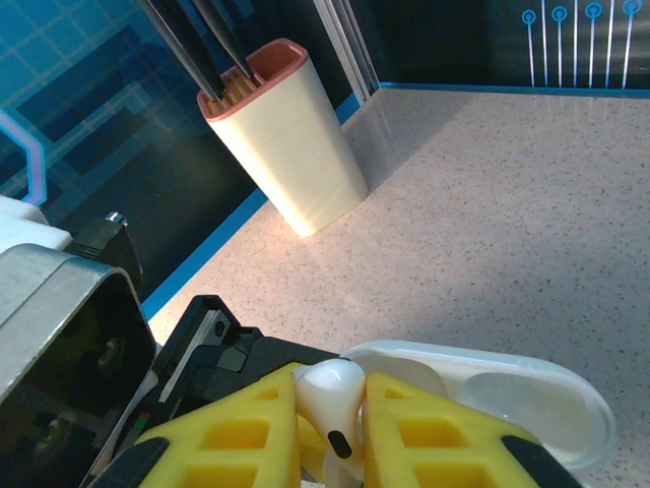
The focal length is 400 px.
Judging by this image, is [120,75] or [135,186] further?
[135,186]

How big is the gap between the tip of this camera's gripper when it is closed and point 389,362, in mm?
16

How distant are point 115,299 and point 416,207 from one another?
1.456 feet

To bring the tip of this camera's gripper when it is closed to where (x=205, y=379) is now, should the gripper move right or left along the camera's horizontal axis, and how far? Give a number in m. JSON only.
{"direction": "left", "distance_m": 0.039}

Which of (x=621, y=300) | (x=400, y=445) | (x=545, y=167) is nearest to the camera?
(x=400, y=445)

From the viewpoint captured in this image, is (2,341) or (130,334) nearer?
(2,341)

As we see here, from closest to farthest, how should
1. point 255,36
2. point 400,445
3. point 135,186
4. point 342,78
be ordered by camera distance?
point 400,445 → point 135,186 → point 255,36 → point 342,78

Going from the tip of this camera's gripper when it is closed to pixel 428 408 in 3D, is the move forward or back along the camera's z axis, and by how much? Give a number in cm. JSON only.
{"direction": "back", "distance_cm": 2.1}

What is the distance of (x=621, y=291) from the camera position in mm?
326

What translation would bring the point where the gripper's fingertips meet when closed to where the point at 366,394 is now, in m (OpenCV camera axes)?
(0.007, -0.004, -0.012)

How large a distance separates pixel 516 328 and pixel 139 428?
31.8cm

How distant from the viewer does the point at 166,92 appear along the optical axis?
0.568 meters

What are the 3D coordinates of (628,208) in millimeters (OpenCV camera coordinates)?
(284, -37, 370)

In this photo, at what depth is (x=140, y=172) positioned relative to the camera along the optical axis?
1.903ft

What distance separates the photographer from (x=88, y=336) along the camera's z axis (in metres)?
0.077

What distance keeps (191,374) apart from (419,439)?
0.080 m

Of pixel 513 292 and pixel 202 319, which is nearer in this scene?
pixel 202 319

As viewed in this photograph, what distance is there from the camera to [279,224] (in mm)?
596

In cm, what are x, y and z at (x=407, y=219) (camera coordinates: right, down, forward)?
(9.9, -3.5, 48.7)

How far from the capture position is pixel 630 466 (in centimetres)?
25.6

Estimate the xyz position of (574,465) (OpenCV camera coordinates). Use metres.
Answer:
(0.049, 0.043, 0.078)

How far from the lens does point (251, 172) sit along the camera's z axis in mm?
473

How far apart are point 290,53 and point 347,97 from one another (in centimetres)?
34.3

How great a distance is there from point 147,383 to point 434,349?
3.72 inches

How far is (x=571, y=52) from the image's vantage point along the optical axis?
49.8 centimetres

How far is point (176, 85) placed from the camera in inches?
22.65

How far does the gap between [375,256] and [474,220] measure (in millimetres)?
119
